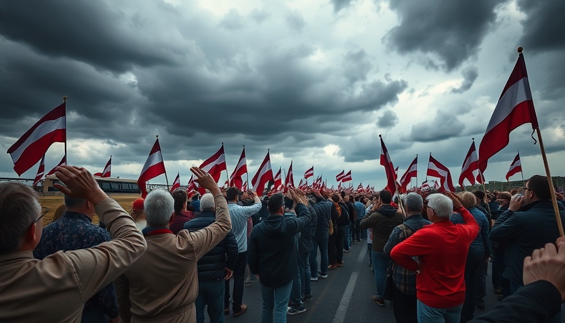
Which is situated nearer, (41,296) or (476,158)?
(41,296)

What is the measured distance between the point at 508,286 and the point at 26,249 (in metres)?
7.50

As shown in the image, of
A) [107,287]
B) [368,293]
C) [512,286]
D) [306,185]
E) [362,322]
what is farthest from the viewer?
[306,185]

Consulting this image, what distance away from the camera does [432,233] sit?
314 cm

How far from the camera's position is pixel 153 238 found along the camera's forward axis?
2.56m

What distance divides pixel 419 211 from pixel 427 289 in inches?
41.3

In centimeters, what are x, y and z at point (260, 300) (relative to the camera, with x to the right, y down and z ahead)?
(-48, 299, 633)

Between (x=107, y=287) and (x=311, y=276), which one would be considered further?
(x=311, y=276)

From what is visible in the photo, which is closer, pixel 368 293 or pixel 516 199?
pixel 516 199

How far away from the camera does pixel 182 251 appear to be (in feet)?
8.26

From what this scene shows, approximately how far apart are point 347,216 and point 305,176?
25.8 feet

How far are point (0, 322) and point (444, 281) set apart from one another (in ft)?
11.9

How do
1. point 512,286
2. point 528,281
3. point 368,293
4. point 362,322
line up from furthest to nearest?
point 368,293 > point 362,322 > point 512,286 > point 528,281

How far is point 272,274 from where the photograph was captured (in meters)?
4.27

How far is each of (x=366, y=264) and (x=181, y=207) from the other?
21.3 ft

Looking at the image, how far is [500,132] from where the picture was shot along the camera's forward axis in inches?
133

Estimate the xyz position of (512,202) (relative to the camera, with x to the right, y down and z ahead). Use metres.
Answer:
(3.41, 0.60, 4.36)

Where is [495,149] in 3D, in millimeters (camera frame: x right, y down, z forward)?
(2478, -136, 3428)

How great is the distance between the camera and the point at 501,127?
3.38m

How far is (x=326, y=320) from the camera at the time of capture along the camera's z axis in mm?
5191

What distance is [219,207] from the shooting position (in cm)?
287

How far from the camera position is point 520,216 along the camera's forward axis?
3574 mm

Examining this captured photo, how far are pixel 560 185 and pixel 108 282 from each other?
54.5 meters
